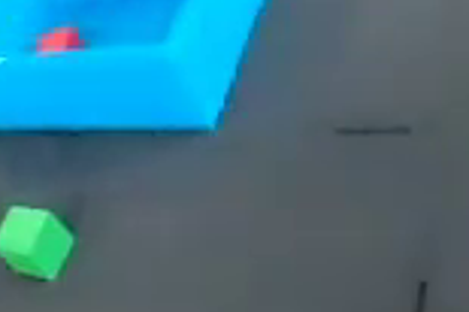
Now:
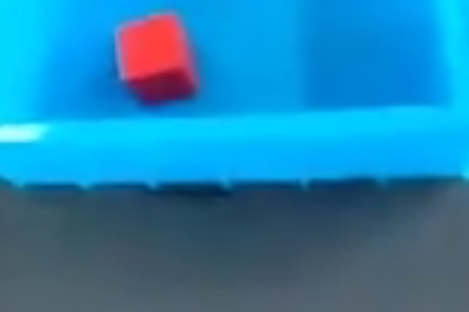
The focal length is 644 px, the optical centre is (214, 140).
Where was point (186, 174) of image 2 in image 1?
[48, 112]
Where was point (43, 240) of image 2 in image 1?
out of view
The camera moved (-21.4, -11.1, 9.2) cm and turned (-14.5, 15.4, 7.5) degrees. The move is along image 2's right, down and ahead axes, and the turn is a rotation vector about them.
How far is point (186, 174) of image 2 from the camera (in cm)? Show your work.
In image 1: (48, 112)
Lens distortion: too large to triangulate
Estimated depth ≈ 26.9 cm
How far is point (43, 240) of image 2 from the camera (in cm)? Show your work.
In image 1: out of view, so can't triangulate
Estimated depth ≈ 29.8 cm
